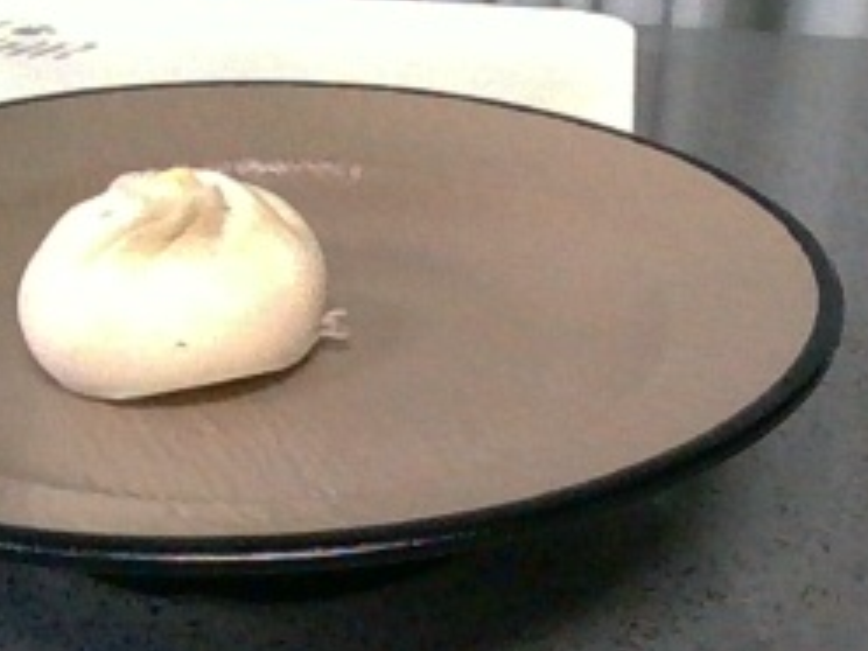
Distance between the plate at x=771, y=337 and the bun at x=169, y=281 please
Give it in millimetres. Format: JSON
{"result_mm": 108}

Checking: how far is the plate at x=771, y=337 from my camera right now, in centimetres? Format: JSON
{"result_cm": 24.5}

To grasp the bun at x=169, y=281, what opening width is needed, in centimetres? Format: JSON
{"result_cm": 5.8}

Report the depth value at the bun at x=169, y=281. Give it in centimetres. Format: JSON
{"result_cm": 25.1}

